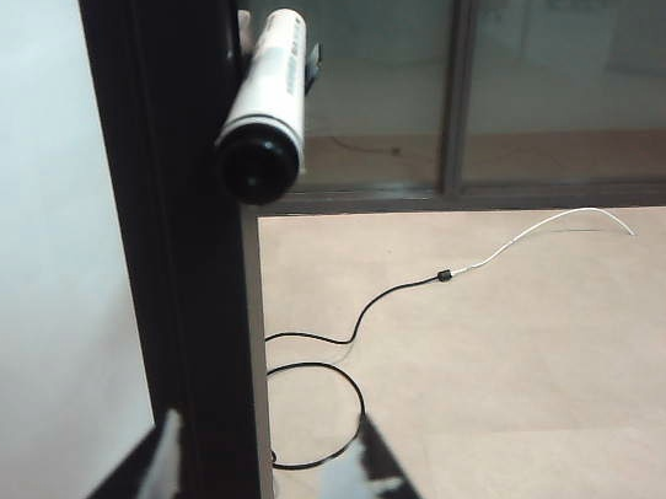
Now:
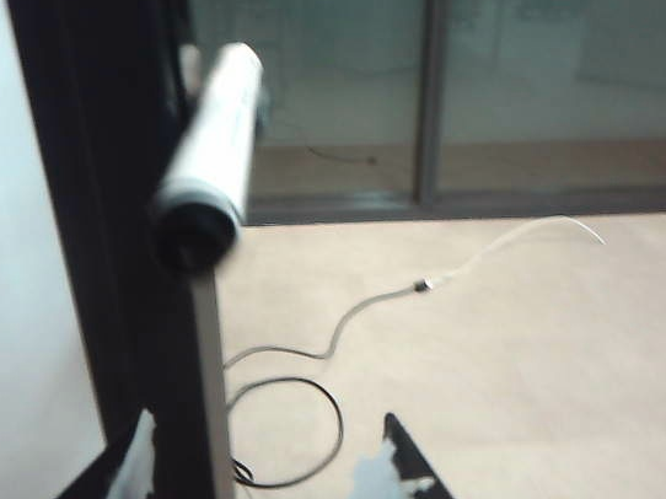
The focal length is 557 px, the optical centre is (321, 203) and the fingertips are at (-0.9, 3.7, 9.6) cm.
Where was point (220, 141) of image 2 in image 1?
[280, 85]
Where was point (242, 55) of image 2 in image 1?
[290, 18]
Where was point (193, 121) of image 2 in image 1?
[251, 71]
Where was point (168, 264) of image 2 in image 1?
[234, 192]
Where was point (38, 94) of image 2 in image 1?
[100, 46]
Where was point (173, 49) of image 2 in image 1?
[232, 0]
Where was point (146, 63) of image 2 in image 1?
[207, 13]
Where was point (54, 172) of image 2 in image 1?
[113, 122]
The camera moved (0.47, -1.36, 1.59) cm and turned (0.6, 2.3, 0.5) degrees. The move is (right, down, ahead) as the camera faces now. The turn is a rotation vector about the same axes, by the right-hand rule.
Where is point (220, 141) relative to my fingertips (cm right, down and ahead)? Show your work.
Same point in image 1: (280, 85)
Lens distortion: small
Corrected for the turn = (280, 85) rotated by (-0.6, -2.3, -0.5) degrees = (257, 91)
Shift in y = 91 - 141 = -50 px
Pixels from centre = 91 - 203 = -112 px
Depth = (focal length · move down - pixels from centre · move ahead) / shift = (557 · (-1.36) - (-112) · 1.59) / (-50) = (-757.52 - (-178.08)) / (-50) = -579.44 / (-50) = 11.6 cm
Right of the camera = (x - centre x) · depth / focal length = (220 - 321) · 11.6 / 557 = -2.1 cm
Down from the camera = (y - centre y) · depth / focal length = (141 - 203) · 11.6 / 557 = -1.3 cm
Offset = (right, down, depth) - fingertips = (-2.1, -1.3, 11.6) - (-0.9, 3.7, 9.6) = (-1.2, -5.0, 2.0) cm
Is that point where the fingertips would close? no
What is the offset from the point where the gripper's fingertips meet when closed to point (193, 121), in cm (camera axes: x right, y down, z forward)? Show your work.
Same point in image 1: (251, 71)
Lens distortion: small
Corrected for the turn = (251, 71) rotated by (-0.6, -2.3, -0.5) degrees = (227, 77)
Shift in y = 77 - 121 = -44 px
Pixels from centre = 77 - 203 = -126 px
Depth = (focal length · move down - pixels from centre · move ahead) / shift = (557 · (-1.36) - (-126) · 1.59) / (-44) = (-757.52 - (-200.34)) / (-44) = -557.18 / (-44) = 12.7 cm
Right of the camera = (x - centre x) · depth / focal length = (193 - 321) · 12.7 / 557 = -2.9 cm
Down from the camera = (y - centre y) · depth / focal length = (121 - 203) · 12.7 / 557 = -1.9 cm
Offset = (right, down, depth) - fingertips = (-2.9, -1.9, 12.7) - (-0.9, 3.7, 9.6) = (-2.0, -5.6, 3.1) cm
Is that point where the fingertips would close? no
